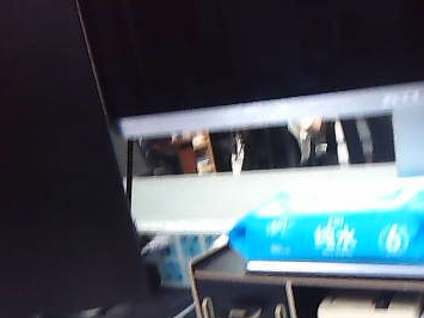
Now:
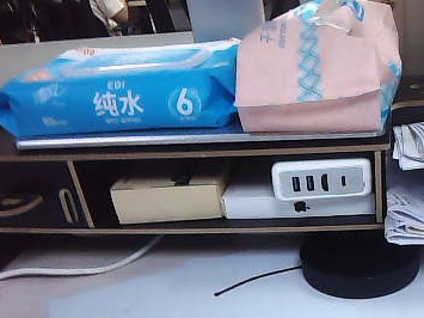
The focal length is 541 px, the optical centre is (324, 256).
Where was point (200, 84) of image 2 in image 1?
[409, 222]
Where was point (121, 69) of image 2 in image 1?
[339, 207]
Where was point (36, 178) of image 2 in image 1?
[258, 295]
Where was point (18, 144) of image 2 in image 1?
[248, 266]
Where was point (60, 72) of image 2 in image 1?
[289, 207]
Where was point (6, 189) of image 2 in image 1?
[233, 302]
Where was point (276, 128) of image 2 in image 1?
out of view
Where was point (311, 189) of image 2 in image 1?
out of view
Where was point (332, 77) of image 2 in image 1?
out of view
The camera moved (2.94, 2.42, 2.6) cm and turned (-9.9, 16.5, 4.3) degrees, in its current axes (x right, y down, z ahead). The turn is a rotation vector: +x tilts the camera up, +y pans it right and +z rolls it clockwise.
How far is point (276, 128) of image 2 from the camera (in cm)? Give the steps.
Match in image 1: out of view, so can't triangulate
Depth ≈ 39.7 cm
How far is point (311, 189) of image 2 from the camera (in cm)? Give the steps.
Match in image 1: out of view, so can't triangulate
Depth ≈ 42.3 cm
